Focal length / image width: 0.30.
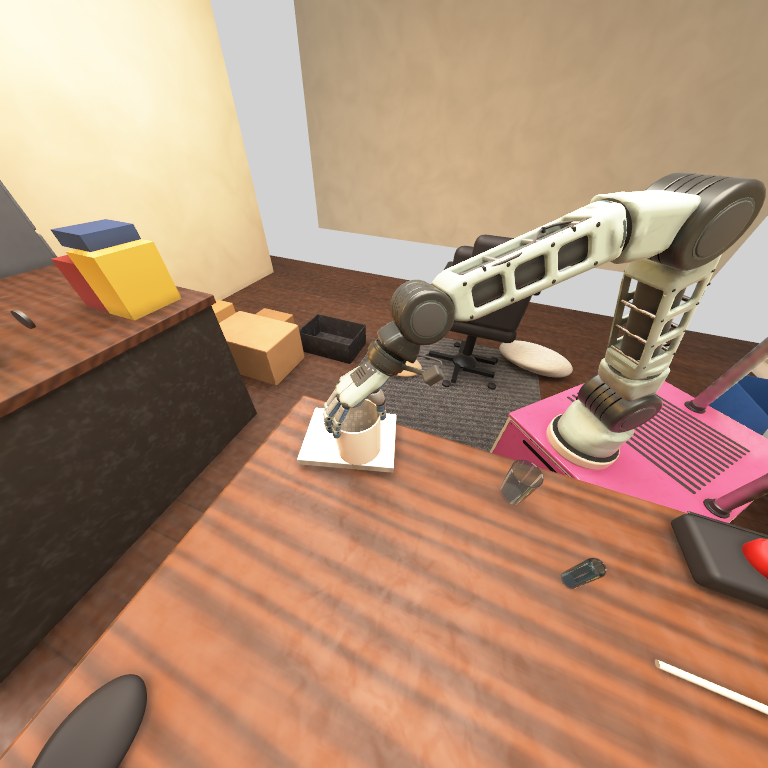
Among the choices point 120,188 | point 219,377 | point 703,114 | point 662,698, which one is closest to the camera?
point 662,698

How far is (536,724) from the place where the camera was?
1.178ft

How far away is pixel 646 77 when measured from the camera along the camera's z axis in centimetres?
282.0

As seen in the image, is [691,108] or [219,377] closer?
[219,377]

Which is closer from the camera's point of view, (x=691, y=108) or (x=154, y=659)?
(x=154, y=659)

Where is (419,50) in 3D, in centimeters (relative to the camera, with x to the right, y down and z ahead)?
(42.7, -401.0, 323.6)

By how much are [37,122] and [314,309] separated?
1837 mm

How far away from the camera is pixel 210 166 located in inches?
91.90

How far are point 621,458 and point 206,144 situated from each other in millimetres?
3462

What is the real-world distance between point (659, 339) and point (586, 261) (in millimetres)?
301

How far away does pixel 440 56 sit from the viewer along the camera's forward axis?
3209 millimetres

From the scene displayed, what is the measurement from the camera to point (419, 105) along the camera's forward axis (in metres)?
3.534

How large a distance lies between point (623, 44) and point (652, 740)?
5054mm

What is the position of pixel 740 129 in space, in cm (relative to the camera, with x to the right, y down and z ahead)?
(374.1, -267.1, 282.4)

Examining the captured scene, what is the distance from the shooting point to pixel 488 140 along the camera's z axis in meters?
3.519

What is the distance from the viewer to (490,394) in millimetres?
1888

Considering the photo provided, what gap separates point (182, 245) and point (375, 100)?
11.136 ft

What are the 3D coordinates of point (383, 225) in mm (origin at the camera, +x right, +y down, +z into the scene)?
(-9, -2716, 4611)

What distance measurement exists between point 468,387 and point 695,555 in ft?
4.829

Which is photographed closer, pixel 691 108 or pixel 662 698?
pixel 662 698

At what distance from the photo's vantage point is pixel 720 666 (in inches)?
16.01

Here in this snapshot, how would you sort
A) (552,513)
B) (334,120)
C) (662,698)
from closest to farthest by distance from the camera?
(662,698) < (552,513) < (334,120)

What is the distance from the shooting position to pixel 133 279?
3.138 ft
